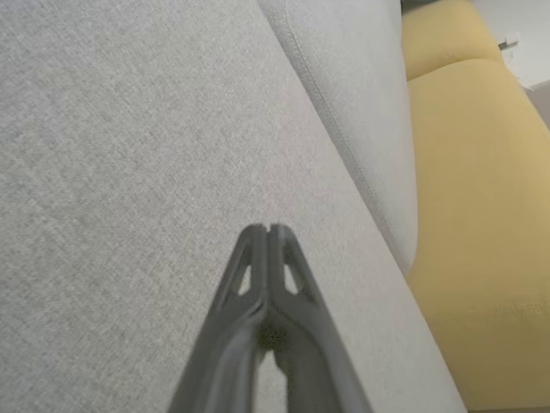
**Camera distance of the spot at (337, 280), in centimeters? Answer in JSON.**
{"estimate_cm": 32}

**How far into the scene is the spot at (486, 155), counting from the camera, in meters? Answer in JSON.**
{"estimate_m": 1.06}

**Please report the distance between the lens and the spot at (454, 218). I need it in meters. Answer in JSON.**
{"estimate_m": 0.94}

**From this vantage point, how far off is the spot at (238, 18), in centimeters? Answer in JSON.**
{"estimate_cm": 32}

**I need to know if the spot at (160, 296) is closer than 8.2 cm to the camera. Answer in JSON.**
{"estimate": false}

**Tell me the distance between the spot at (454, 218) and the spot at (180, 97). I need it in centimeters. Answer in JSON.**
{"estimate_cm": 84}

